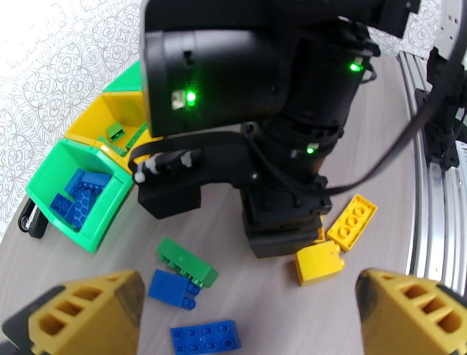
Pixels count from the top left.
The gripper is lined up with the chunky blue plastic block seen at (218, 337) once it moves 1 inch to the left and 6 inches down.
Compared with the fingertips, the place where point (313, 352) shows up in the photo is lower.
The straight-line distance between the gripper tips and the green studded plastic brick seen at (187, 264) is 6 inches.
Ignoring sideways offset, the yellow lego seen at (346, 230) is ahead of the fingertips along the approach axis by 5 inches.
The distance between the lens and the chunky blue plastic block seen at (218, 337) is 7 inches.
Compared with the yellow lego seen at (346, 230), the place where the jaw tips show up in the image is lower.
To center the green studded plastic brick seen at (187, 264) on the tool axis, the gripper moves 2 inches left and 4 inches down.
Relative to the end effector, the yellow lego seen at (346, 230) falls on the right.
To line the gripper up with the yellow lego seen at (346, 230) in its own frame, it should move 4 inches right and 3 inches down.
